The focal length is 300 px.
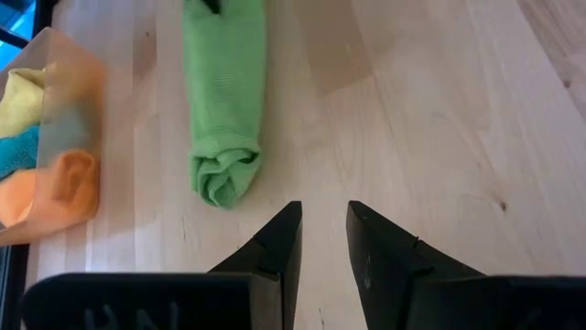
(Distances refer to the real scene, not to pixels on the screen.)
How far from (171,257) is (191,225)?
0.039m

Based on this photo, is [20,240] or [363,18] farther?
[20,240]

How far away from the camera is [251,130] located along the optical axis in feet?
0.774

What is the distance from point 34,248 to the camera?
16.46 inches

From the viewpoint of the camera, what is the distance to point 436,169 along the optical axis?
0.187 m

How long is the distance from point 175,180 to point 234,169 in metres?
0.105

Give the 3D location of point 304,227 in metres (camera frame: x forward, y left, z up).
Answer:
(0.223, -0.007, -0.045)

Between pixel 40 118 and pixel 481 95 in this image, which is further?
pixel 40 118

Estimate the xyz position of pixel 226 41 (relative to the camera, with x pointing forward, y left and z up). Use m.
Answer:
(0.236, 0.055, 0.101)

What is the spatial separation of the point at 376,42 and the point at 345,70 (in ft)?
0.099

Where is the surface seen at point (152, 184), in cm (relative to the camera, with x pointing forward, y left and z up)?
(31.9, 15.5, -1.8)

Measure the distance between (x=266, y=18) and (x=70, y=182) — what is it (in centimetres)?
28.8

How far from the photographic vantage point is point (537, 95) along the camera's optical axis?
0.554ft

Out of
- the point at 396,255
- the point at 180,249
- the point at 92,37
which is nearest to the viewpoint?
the point at 396,255

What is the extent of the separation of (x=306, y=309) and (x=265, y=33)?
0.224 m

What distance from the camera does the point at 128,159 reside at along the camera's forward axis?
1.149 feet

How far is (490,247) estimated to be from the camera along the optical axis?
0.165m

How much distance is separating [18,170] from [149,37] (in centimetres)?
24.0

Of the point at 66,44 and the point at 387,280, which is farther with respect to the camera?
the point at 66,44

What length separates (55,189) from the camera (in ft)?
1.068

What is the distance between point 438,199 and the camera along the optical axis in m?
0.183

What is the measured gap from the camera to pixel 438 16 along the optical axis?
0.676ft

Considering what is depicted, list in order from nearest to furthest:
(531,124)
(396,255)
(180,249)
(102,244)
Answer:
(396,255)
(531,124)
(180,249)
(102,244)
